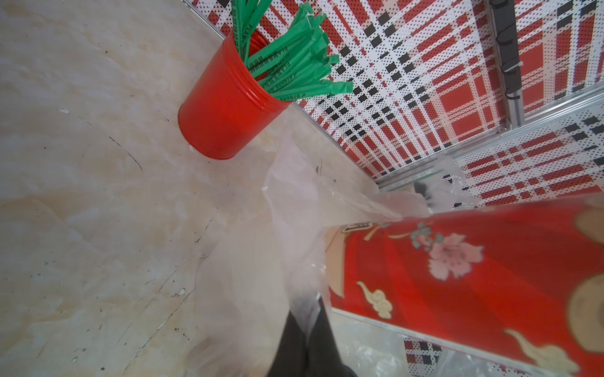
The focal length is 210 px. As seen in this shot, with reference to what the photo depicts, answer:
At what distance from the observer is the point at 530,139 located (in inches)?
24.66

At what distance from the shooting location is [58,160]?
8.24 inches

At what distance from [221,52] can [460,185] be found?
55.1cm

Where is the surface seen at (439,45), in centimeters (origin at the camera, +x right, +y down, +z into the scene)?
(31.7, -31.1, 49.8)

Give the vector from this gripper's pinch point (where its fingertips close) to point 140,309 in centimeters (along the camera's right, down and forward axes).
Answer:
(-16.8, 6.7, 12.1)

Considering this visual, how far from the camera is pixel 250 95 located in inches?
9.66

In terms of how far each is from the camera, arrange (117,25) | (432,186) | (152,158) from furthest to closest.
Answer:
(432,186) → (117,25) → (152,158)

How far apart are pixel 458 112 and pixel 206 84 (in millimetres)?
700

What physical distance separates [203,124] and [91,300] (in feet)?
0.688

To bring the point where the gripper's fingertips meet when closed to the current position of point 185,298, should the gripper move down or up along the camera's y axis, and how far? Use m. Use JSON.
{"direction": "down", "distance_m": 0.072}

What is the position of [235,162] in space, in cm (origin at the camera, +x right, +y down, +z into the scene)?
(-12.0, -3.9, 36.9)

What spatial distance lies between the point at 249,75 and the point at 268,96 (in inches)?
1.11

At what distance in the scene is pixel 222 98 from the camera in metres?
0.257

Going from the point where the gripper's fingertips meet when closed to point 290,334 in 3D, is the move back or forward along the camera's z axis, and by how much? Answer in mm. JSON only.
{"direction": "back", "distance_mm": 25}

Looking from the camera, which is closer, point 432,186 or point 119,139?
point 119,139

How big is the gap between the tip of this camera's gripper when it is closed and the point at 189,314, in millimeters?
219

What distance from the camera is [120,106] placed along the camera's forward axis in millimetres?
267

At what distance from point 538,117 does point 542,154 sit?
0.343 feet

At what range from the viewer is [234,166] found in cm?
36.5

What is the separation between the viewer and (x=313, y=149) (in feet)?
1.905

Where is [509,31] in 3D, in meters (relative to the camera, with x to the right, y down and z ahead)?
(0.414, -0.295, 0.429)

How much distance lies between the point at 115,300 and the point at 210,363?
0.397 ft

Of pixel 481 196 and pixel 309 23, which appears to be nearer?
pixel 309 23

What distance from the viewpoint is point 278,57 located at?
0.966 feet

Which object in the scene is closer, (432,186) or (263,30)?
(263,30)

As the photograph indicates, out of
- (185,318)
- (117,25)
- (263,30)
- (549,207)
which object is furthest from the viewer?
(263,30)

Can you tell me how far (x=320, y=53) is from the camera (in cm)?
27.9
